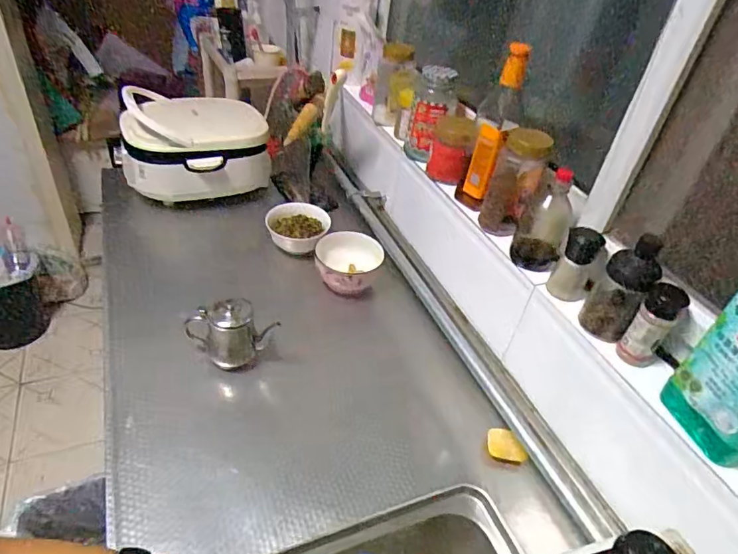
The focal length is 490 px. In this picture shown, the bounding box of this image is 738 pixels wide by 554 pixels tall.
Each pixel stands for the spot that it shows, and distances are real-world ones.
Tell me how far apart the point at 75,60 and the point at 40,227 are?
68.9 centimetres

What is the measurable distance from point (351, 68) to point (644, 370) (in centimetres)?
95.9

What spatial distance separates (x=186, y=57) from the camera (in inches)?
97.34

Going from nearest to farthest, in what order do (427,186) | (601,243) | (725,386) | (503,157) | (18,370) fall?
(725,386)
(601,243)
(503,157)
(427,186)
(18,370)

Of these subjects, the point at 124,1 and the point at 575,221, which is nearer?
the point at 575,221

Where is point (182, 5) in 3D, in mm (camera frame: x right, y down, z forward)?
(-837, -1218, 2218)

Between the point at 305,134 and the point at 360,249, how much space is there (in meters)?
0.286

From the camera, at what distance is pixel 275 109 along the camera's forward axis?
143.5cm

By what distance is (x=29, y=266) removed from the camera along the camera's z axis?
1626 millimetres

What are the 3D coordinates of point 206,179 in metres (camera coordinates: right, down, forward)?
(-0.354, -0.212, 1.075)

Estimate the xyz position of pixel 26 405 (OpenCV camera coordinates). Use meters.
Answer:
(-1.051, 0.394, 1.516)

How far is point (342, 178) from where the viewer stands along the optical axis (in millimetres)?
1136

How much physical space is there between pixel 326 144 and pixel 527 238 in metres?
0.529

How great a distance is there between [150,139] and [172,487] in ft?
2.268

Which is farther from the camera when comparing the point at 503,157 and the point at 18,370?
the point at 18,370

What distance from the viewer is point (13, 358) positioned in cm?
161.2

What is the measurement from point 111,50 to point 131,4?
244 millimetres

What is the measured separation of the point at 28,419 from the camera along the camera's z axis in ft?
4.888

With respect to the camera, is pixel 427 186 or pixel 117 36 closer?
pixel 427 186

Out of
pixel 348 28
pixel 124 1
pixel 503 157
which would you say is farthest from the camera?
pixel 124 1

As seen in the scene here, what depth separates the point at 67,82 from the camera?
6.168 feet

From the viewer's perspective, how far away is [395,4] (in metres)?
1.341

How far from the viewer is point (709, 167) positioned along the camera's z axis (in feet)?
1.984
